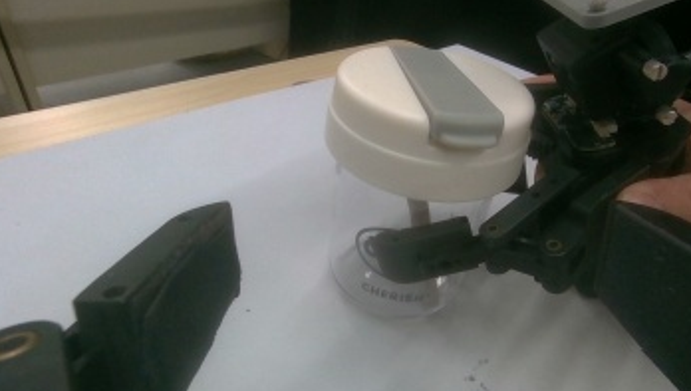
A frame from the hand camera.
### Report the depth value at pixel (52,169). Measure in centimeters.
28.9 centimeters

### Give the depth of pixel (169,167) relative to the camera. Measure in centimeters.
30.3 centimeters

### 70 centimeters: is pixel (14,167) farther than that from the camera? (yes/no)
no

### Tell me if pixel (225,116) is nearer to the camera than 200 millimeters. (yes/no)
no

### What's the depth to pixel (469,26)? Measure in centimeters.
87.7 centimeters

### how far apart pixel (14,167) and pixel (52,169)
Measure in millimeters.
22 millimeters

